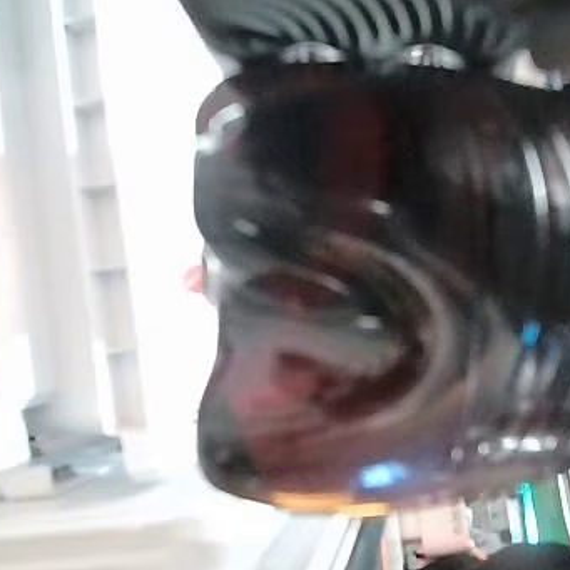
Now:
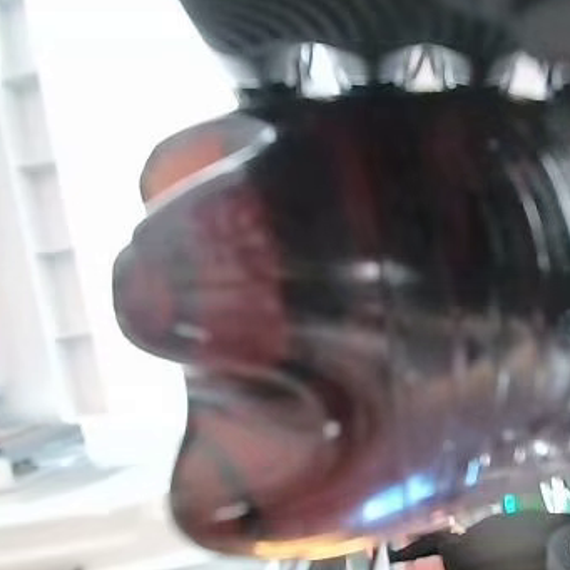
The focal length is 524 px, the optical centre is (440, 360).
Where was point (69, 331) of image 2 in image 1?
[116, 347]
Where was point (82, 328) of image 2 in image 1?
[129, 345]
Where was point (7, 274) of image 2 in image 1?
[62, 289]
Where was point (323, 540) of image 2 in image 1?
moved
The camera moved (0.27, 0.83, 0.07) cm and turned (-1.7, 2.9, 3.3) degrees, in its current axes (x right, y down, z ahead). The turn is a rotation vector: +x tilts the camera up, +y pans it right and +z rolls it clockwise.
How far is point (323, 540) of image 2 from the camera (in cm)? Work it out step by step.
Same point in image 1: it moved, so can't triangulate
Depth by eye ≈ 9.9 cm
